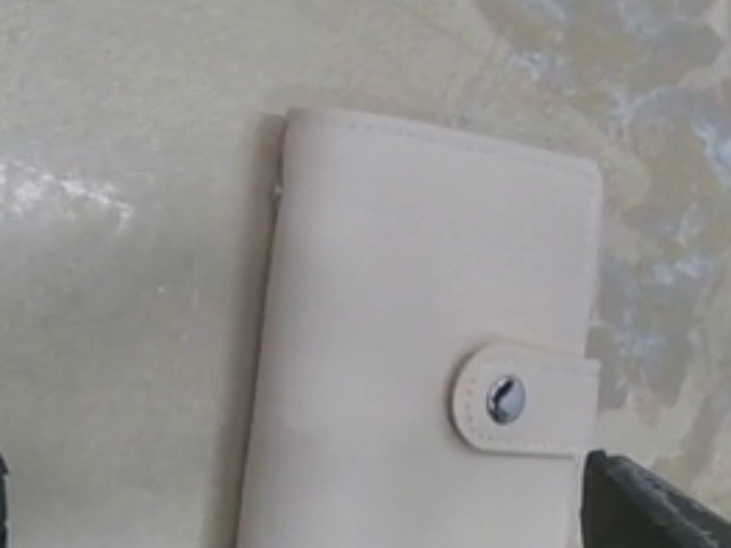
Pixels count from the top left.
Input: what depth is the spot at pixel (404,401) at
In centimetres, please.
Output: 20.6 cm
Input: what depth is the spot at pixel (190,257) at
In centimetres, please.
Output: 20.0 cm
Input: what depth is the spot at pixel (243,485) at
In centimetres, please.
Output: 20.7 cm
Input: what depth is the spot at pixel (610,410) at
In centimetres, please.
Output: 26.2 cm
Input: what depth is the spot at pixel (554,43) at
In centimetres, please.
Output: 24.9 cm
